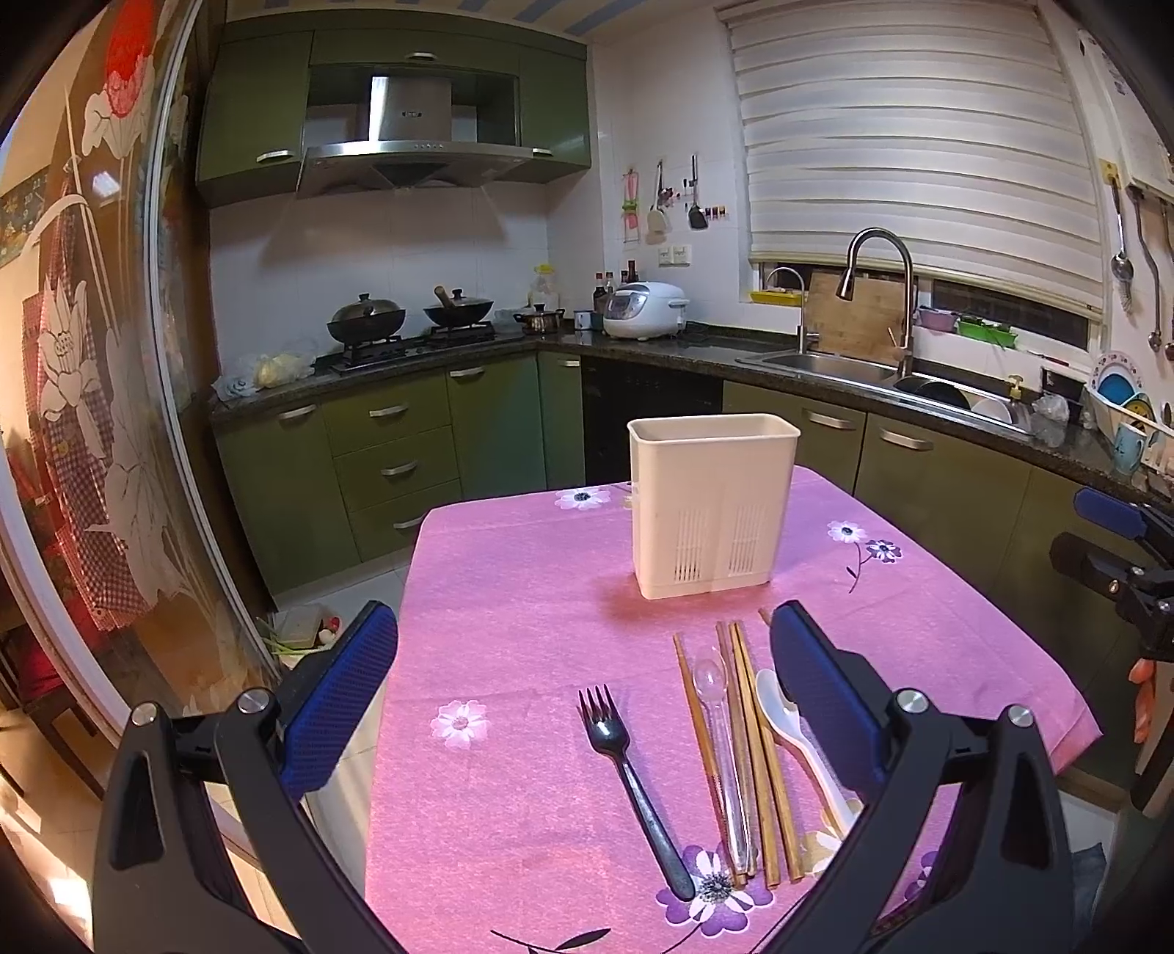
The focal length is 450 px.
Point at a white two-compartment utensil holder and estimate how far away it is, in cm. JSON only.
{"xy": [711, 481], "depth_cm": 35.6}
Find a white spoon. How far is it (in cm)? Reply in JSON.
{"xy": [780, 710], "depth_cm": 27.1}
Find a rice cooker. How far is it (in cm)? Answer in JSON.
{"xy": [642, 310], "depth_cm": 148.4}
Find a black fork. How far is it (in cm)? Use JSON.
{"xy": [601, 717], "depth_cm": 28.8}
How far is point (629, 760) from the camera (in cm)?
25.4
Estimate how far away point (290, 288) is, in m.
1.499
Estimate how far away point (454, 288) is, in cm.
197.9
